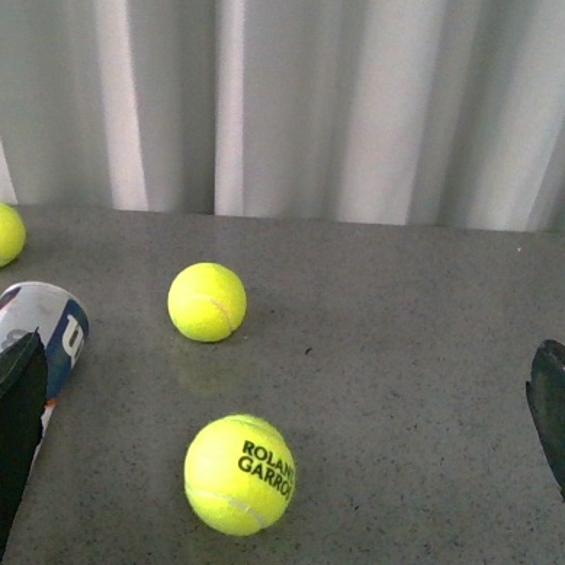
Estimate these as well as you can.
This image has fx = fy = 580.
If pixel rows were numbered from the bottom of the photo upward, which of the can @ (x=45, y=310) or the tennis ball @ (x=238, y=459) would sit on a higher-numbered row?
The can.
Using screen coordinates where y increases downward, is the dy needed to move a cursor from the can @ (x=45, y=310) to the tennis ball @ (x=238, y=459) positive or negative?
Positive.
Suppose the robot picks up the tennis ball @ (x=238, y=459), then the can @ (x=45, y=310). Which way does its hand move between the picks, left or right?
Left.
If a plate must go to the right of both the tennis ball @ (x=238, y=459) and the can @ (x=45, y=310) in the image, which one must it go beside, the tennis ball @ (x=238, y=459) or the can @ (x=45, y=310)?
The tennis ball.
